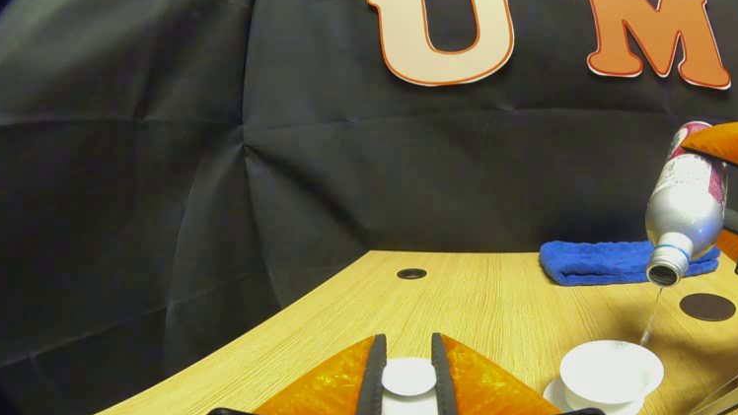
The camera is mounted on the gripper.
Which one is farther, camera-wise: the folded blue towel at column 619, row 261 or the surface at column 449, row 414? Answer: The folded blue towel at column 619, row 261.
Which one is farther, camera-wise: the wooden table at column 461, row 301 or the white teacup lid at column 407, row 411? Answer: The wooden table.
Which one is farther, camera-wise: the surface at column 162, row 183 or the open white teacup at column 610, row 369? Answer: The surface at column 162, row 183.
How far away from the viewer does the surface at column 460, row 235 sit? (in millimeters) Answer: 666 mm.
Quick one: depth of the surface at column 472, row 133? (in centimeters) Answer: 58.8 cm.
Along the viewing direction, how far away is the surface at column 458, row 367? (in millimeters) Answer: 105 mm.
